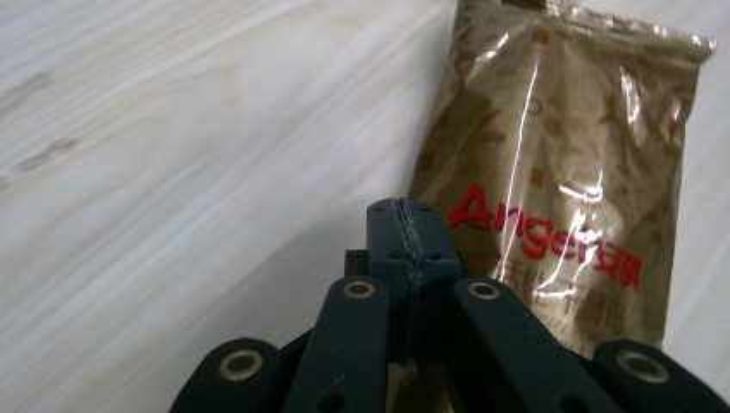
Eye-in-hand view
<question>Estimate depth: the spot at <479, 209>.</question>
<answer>95 mm</answer>
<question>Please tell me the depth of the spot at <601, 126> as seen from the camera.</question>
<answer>112 mm</answer>
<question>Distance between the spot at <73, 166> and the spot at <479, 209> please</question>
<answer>131 mm</answer>
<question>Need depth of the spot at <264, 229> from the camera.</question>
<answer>125 mm</answer>
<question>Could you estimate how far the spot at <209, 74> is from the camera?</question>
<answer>138 mm</answer>
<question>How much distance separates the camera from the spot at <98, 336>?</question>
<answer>112 mm</answer>
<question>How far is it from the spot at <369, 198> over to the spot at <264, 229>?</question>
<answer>37 mm</answer>
